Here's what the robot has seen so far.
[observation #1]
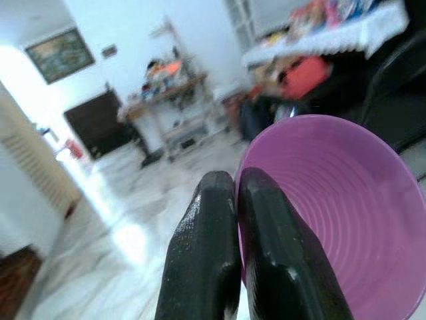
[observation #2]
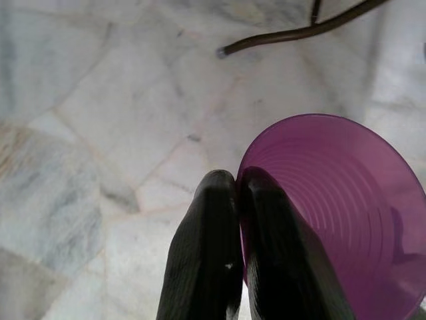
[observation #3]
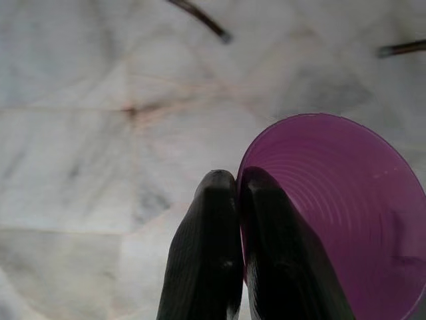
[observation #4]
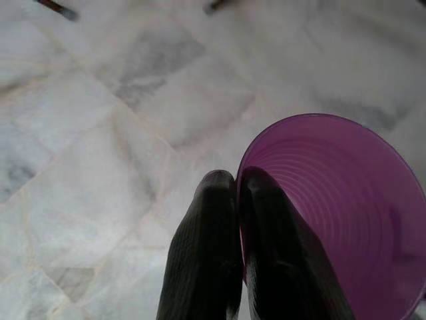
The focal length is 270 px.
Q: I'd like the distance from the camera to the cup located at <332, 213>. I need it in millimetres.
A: 130
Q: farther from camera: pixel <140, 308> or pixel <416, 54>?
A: pixel <416, 54>
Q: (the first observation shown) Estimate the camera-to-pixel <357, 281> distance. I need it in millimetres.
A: 110
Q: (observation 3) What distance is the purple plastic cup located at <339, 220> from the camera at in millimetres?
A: 127
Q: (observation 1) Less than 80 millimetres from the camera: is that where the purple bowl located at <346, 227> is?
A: no
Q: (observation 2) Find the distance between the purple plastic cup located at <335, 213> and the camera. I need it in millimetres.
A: 136
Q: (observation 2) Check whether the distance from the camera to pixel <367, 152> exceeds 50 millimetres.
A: yes
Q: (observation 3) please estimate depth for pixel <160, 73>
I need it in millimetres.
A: 794
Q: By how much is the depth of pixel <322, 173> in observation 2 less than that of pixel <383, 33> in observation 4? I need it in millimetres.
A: 672
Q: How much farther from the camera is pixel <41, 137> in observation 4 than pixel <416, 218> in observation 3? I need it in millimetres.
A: 669
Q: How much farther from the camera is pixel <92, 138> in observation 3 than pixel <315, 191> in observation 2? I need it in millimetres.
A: 644
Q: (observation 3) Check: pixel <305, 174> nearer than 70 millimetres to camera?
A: no
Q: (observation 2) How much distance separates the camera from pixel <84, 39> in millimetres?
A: 793
